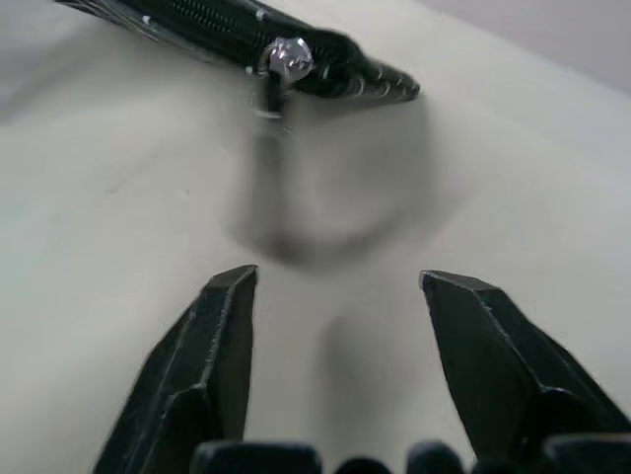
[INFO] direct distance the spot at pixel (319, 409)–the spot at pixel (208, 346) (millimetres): 64
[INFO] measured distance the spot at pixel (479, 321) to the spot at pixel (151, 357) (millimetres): 59
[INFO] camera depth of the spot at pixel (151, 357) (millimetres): 65
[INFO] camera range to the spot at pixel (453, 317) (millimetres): 85
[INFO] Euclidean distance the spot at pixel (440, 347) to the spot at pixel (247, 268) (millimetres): 50
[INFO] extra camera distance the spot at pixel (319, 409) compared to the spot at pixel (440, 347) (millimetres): 25
